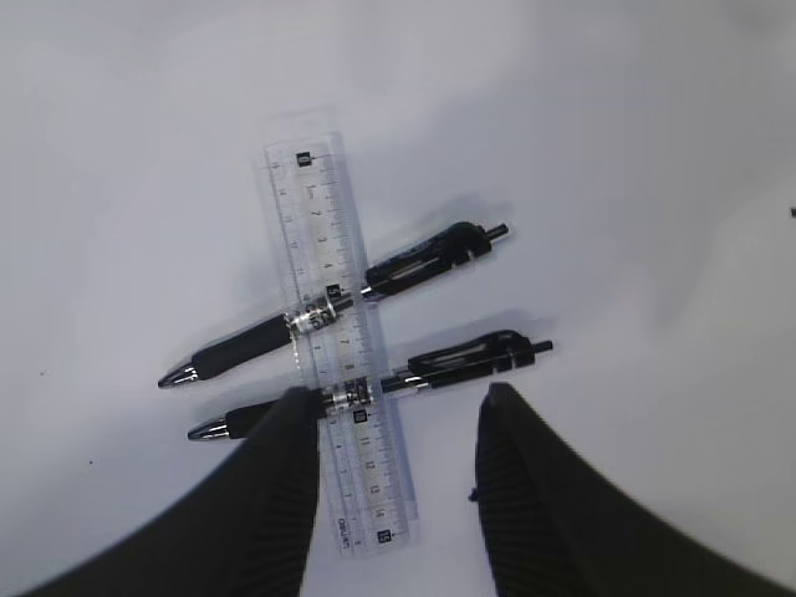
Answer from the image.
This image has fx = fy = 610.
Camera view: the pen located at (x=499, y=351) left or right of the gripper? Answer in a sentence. Aligning the TCP with the pen located at (x=499, y=351) requires a shift to the right.
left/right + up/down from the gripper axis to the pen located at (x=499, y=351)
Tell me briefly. You'd move 43 mm to the right and 54 mm down.
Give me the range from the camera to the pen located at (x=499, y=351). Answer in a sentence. Relative to the camera, the pen located at (x=499, y=351) sits at a depth of 240 mm.
